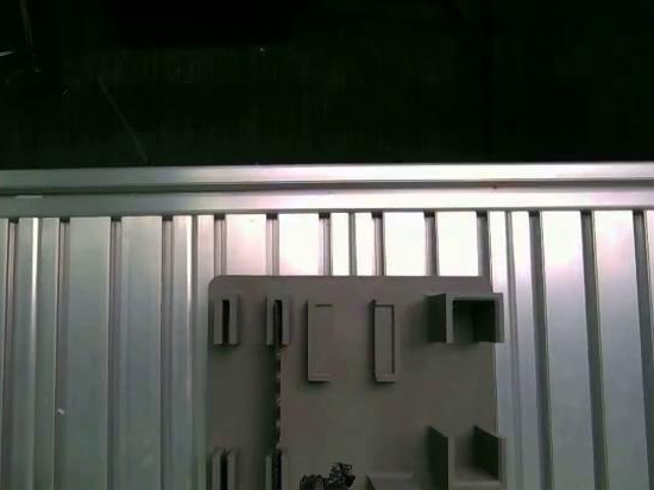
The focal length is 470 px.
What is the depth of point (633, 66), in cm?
118.0
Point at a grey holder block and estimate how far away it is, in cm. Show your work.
Location: (464, 463)
Endpoints: (430, 459), (506, 457)
Size in the image = sqrt((506 - 430)**2 + (459 - 457)**2) = 76 px
Actual size ~ 5.1 cm
Depth = focal length * actual size / size in the image = 470 * 5.1 / 76 = 31.5 cm
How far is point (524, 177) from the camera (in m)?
0.355
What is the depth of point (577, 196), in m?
0.354
